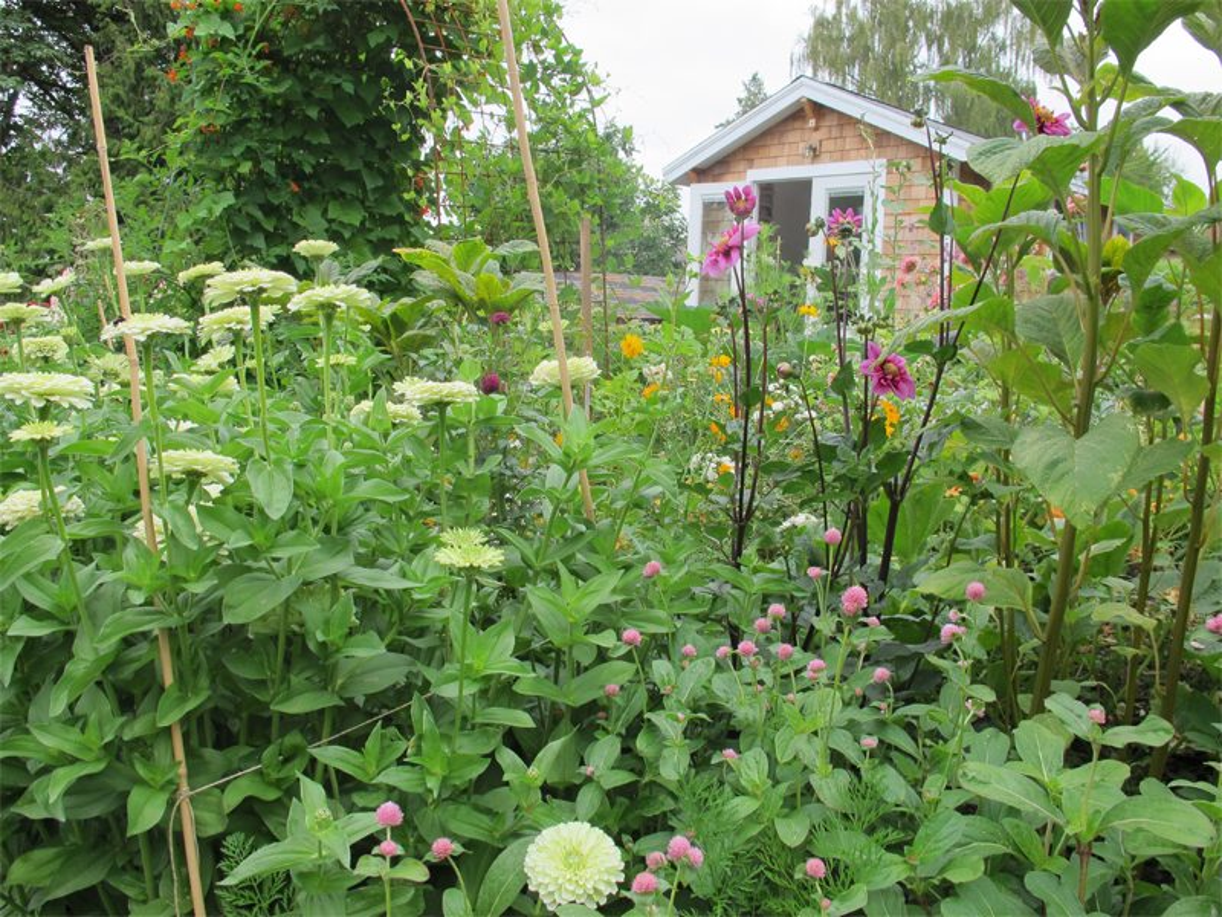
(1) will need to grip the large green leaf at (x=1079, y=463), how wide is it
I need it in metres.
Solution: 0.179 metres
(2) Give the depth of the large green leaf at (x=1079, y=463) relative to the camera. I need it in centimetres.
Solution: 195.8 centimetres
